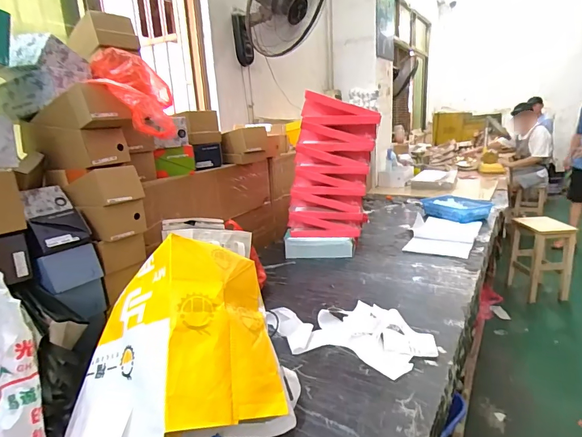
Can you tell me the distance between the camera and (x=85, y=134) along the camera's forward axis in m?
0.911

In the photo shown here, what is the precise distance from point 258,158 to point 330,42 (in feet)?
5.253

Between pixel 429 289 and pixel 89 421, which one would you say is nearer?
pixel 89 421

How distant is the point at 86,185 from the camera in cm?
95.5

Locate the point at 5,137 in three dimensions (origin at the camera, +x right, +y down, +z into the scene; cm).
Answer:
(-63.2, -18.0, 81.5)

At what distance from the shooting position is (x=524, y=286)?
8.212 feet

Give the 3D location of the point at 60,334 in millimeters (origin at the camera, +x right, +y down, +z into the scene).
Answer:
(-513, 258, 819)

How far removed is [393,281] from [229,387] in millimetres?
839

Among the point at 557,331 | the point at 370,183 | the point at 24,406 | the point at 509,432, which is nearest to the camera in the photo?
the point at 24,406

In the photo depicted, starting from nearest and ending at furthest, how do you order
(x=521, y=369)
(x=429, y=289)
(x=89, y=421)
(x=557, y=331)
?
(x=89, y=421) → (x=429, y=289) → (x=521, y=369) → (x=557, y=331)

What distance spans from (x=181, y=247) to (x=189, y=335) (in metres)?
0.154

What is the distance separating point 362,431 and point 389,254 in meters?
0.913

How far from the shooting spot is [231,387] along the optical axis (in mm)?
570

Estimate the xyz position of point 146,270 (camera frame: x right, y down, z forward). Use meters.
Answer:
(-0.277, 0.099, 0.703)

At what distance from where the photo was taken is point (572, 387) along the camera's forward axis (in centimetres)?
171.7

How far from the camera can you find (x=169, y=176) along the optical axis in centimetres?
122.4

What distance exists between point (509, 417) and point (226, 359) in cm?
152.9

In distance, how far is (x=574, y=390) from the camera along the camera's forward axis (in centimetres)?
169.4

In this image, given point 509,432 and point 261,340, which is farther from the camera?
point 509,432

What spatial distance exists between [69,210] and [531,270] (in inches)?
99.26

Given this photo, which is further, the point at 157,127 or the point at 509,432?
the point at 509,432

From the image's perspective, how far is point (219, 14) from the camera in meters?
1.752

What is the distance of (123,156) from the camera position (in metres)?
1.000
